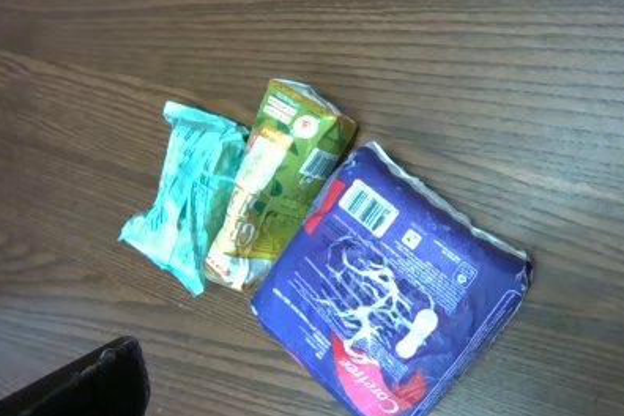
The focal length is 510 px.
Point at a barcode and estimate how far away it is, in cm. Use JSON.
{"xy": [361, 202], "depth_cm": 29.2}
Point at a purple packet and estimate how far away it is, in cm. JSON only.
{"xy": [390, 293], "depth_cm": 28.0}
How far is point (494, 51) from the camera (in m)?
0.329
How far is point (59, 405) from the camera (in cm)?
7.1
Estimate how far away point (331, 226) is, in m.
0.297
